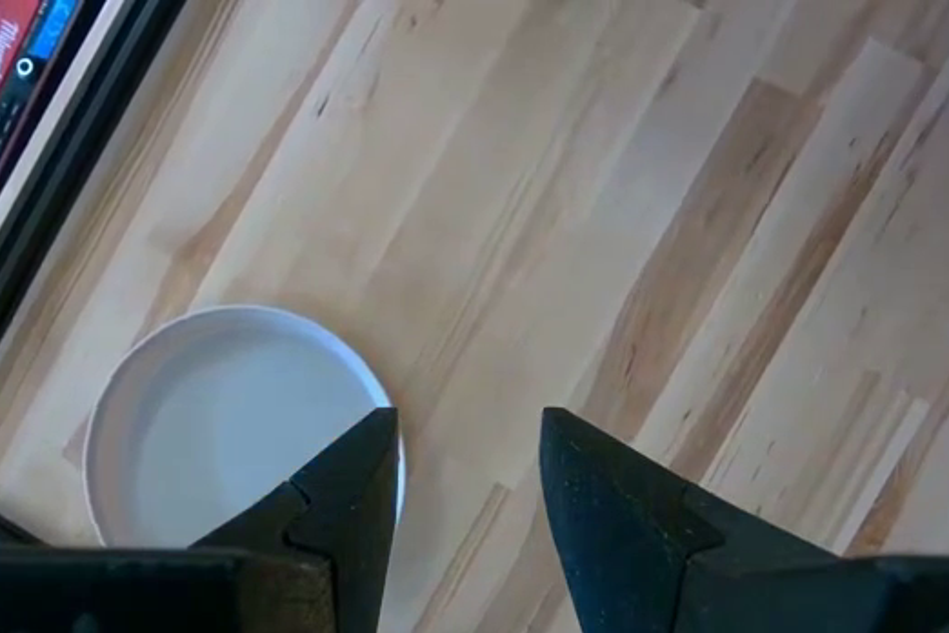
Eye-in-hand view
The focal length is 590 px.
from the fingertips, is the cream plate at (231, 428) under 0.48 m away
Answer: yes
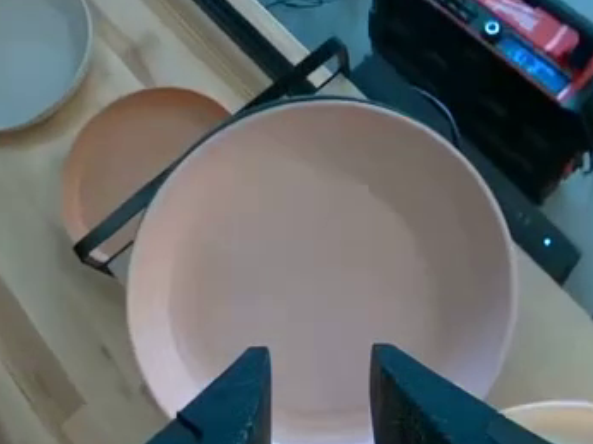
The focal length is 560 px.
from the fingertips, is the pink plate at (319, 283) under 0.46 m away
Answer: yes
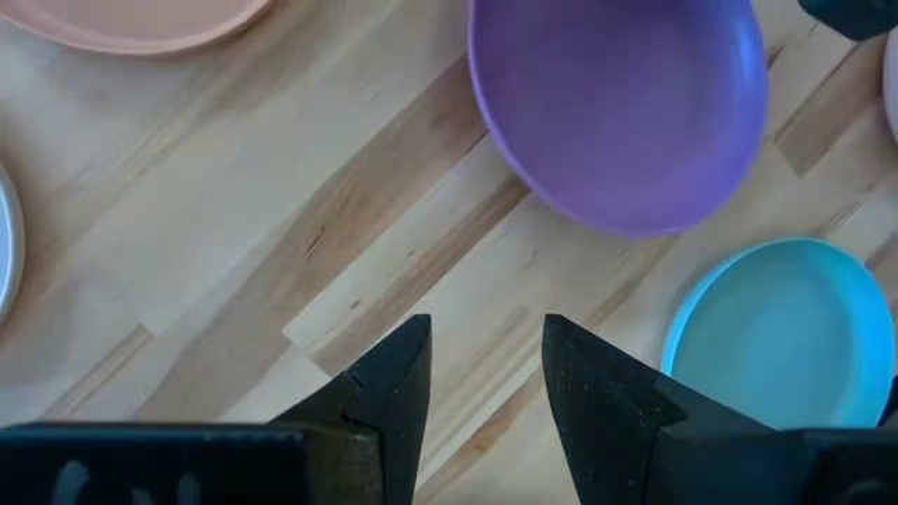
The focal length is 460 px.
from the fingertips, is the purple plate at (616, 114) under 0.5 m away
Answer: yes
